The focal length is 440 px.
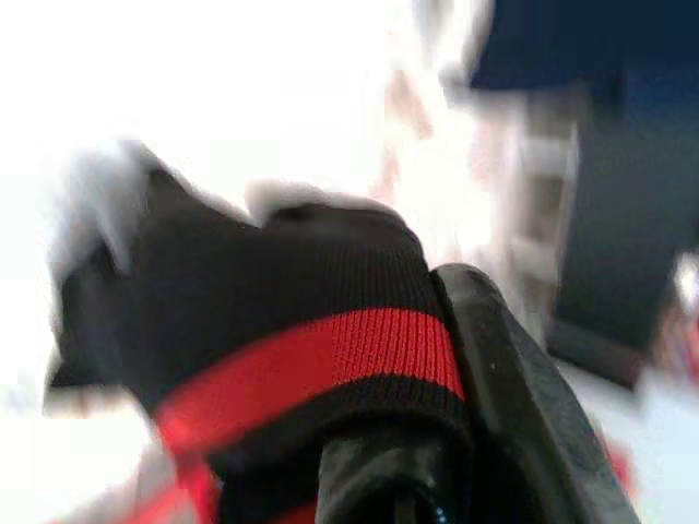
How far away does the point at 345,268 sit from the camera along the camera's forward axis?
0.077 metres

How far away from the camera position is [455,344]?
63 millimetres

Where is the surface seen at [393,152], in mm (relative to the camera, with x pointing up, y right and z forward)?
(258, 104, 1069)

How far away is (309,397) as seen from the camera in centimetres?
6.3

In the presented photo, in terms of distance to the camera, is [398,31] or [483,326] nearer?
[483,326]

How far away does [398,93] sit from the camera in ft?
3.323

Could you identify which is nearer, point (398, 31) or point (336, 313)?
point (336, 313)

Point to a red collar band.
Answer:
(317, 360)

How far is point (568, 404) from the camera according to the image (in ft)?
0.199

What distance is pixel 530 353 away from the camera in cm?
6.2

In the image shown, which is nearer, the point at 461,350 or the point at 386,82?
the point at 461,350

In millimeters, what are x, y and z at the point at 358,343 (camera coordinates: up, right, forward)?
(-12, 1, 63)

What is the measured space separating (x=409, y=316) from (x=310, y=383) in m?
0.017

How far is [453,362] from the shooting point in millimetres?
62

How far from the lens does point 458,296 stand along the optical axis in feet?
0.232

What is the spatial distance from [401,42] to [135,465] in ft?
3.414
